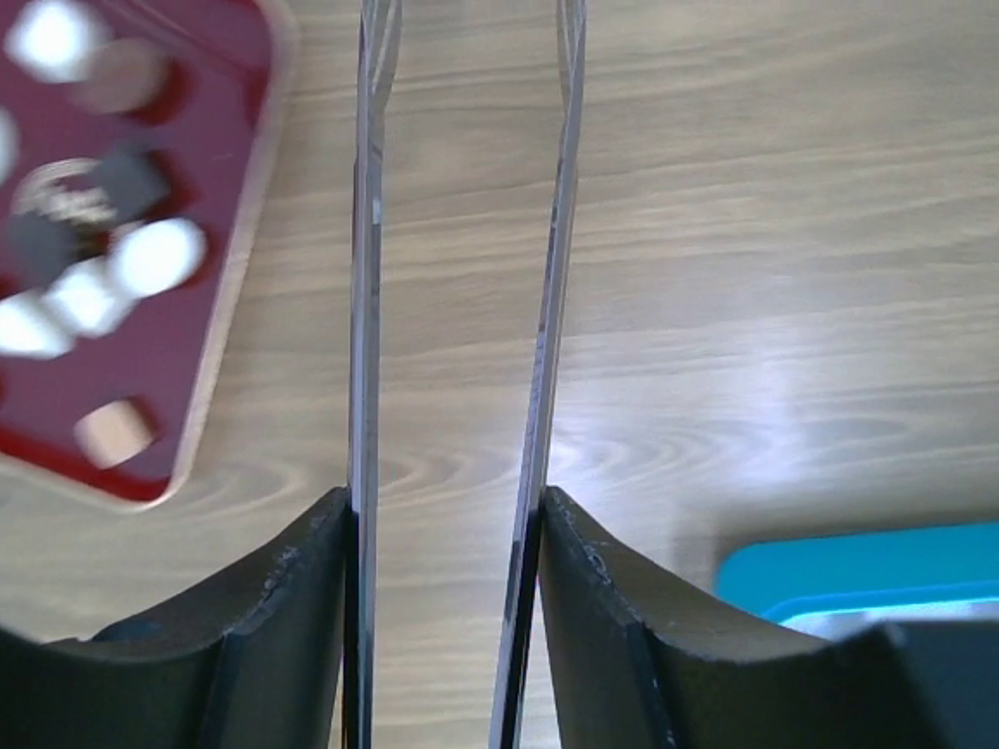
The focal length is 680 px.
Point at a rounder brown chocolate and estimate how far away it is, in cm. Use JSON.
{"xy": [130, 68], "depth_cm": 28.9}
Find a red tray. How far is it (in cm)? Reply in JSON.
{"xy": [214, 133], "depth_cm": 29.6}
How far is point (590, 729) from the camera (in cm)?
9.3
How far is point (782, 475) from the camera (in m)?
0.310
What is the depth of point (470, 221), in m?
0.297
